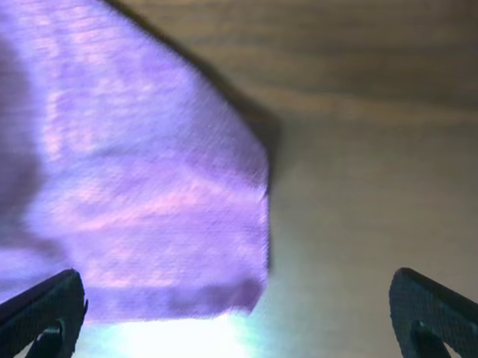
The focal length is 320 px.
Looking at this frame, should the TCP go left to align with the purple cloth @ column 92, row 165?
1. No 2. Yes
2. Yes
At what distance from the camera does the purple cloth @ column 92, row 165 appear?
1. 231 millimetres 2. 80 millimetres 3. 136 millimetres
1. 231 millimetres
